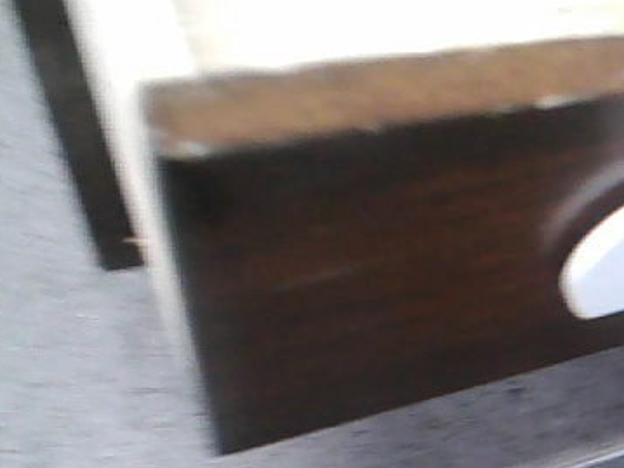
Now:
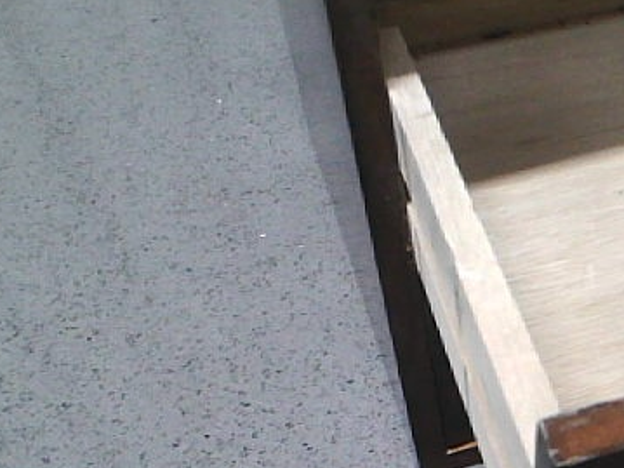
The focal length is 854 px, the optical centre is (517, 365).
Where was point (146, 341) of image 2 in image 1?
out of view
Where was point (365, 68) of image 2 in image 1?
out of view
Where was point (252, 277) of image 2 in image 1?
out of view
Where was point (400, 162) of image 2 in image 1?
out of view
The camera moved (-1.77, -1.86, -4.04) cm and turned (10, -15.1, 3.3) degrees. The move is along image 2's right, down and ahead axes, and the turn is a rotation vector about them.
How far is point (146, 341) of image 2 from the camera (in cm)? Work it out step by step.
Match in image 1: out of view, so can't triangulate
Estimated depth ≈ 40.7 cm
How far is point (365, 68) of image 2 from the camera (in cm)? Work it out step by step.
Match in image 1: out of view, so can't triangulate
Estimated depth ≈ 21.2 cm
